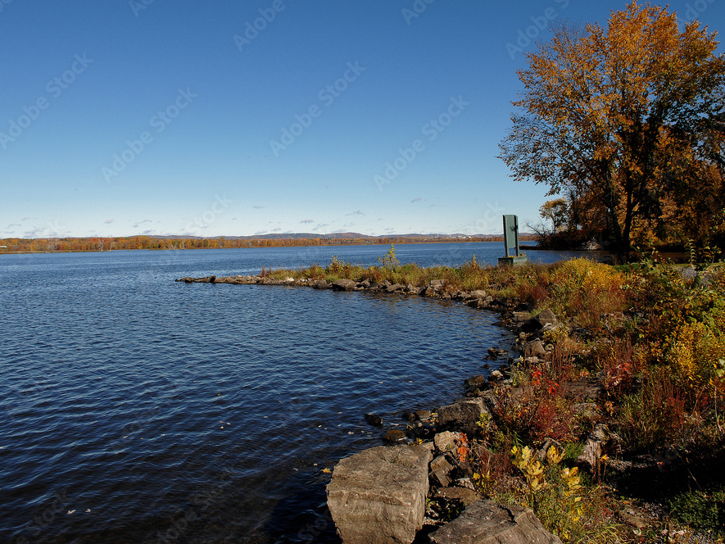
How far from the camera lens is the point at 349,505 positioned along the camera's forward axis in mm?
5433

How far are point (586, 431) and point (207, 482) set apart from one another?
21.6ft

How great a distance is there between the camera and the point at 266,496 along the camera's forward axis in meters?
6.99

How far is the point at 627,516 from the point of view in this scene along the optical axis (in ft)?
16.7

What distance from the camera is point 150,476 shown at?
7.67 meters

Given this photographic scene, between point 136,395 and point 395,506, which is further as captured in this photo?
point 136,395

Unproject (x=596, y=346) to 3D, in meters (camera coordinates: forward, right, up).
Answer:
(10.85, 6.05, -1.94)

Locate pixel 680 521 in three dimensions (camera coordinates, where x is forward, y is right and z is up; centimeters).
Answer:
(486, 368, -289)

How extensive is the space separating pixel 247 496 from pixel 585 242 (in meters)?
84.5

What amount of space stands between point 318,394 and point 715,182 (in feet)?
88.2

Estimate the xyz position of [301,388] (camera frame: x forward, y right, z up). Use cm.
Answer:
(1190, -171, -330)

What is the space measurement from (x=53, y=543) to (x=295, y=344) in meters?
11.2

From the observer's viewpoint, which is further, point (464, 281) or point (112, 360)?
point (464, 281)

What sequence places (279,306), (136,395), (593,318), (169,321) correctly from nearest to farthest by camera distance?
(136,395) → (593,318) → (169,321) → (279,306)

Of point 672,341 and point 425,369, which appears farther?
point 425,369

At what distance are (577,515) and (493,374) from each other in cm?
738

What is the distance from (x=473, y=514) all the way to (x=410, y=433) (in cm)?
417

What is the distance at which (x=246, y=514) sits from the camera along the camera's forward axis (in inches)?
259

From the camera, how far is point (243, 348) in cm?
1663

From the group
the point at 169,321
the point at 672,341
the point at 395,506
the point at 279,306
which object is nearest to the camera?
the point at 395,506

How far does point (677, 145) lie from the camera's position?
2227 centimetres

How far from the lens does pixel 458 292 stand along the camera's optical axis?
28312 millimetres

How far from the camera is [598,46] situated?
22462 mm
